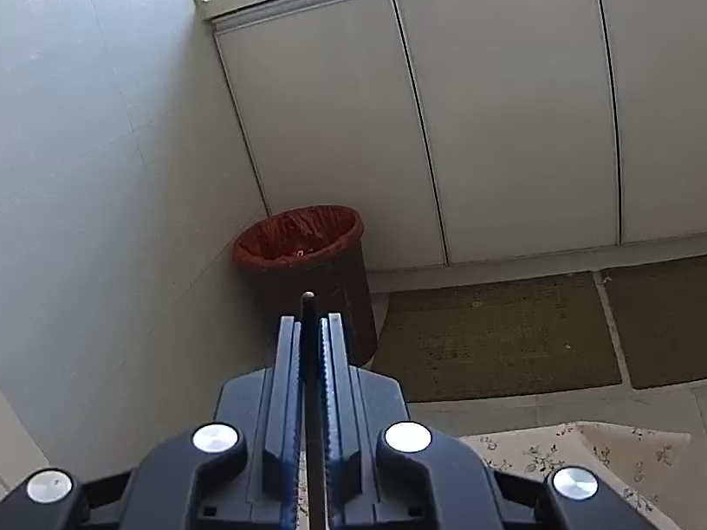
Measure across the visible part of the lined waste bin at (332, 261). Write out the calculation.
Actual size ≈ 22.1 cm
Opposite edges: (254, 295), (367, 281)
Apparent size = √((367 − 254)² + (295 − 281)²) = 114 px
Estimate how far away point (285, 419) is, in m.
0.086
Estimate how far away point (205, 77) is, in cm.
107.6
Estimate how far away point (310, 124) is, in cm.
113.4
